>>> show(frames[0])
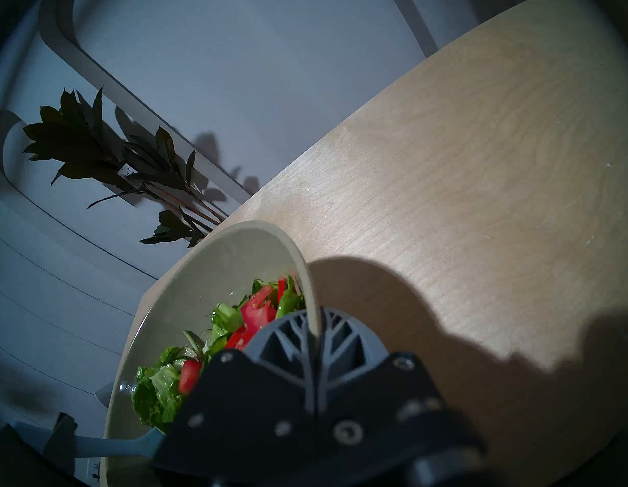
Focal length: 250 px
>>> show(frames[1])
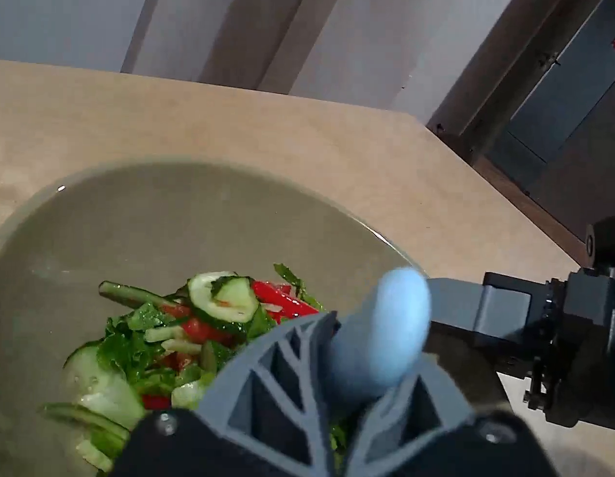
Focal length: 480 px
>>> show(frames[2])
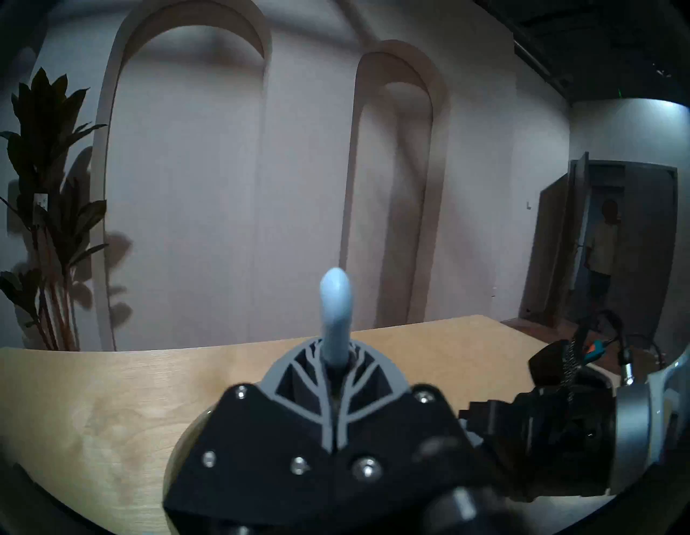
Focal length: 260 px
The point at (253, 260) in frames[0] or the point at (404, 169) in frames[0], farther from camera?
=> the point at (404, 169) in frames[0]
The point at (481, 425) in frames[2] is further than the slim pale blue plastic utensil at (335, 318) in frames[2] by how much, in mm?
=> approximately 42 millimeters
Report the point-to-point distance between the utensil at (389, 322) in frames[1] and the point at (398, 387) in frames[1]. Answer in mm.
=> approximately 14 millimeters
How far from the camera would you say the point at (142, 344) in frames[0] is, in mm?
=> approximately 199 millimeters
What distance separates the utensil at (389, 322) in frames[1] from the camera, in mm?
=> approximately 98 millimeters
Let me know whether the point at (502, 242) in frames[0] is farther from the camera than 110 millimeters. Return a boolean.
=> true
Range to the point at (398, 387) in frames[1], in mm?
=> approximately 98 millimeters
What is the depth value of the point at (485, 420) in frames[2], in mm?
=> approximately 130 millimeters
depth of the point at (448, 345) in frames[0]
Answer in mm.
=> approximately 138 millimeters
